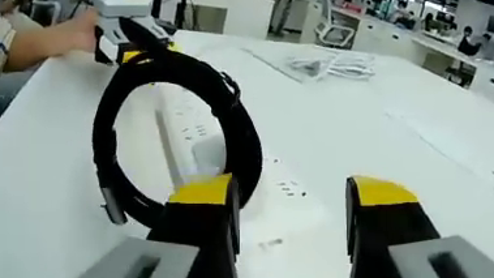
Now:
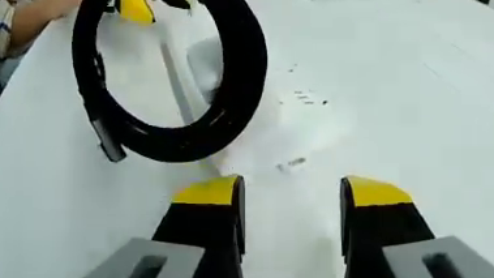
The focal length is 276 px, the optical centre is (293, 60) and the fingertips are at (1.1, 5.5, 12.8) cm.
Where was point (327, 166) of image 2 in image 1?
[304, 247]
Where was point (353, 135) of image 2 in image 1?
[328, 223]
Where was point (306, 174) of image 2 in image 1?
[284, 252]
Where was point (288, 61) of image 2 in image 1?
[275, 152]
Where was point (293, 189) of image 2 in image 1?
[273, 263]
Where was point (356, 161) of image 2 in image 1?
[332, 243]
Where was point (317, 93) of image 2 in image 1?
[298, 185]
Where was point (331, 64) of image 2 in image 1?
[314, 155]
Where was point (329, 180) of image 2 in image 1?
[304, 260]
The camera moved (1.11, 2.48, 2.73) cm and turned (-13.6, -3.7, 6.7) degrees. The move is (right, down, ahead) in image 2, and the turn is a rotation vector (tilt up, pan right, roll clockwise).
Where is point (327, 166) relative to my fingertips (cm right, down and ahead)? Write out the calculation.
Same point in image 1: (304, 247)
Lens distortion: too large to triangulate
Depth ≈ 16.9 cm
Right of the camera ≈ 2.2 cm
Down from the camera ≈ 6.9 cm
From the fingertips = (right, down, depth) - fingertips = (2.2, 6.9, 16.9) - (1.1, 5.5, 12.8) = (1.1, 1.4, 4.1) cm
Between the fingers? no
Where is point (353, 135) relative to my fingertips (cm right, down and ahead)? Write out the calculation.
Same point in image 1: (328, 223)
Lens distortion: too large to triangulate
Depth ≈ 19.7 cm
Right of the camera ≈ 4.5 cm
Down from the camera ≈ 5.6 cm
From the fingertips = (right, down, depth) - fingertips = (4.5, 5.6, 19.7) - (1.1, 5.5, 12.8) = (3.4, 0.1, 6.9) cm
Between the fingers? no
